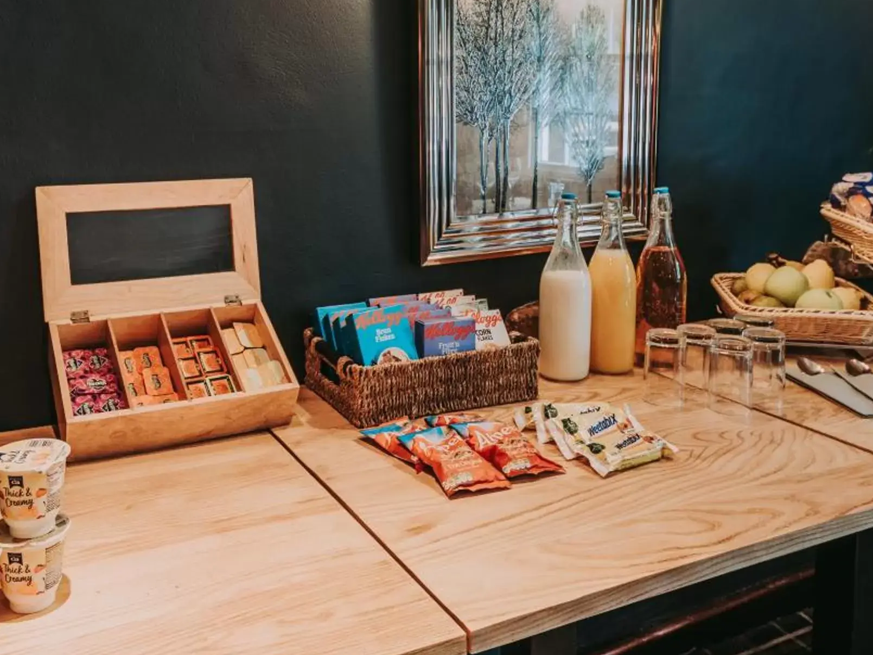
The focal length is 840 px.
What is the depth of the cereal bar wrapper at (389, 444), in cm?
142.5
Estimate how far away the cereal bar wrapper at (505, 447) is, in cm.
133.3
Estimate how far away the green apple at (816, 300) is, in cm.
181.9
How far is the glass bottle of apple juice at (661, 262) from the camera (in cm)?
186.6
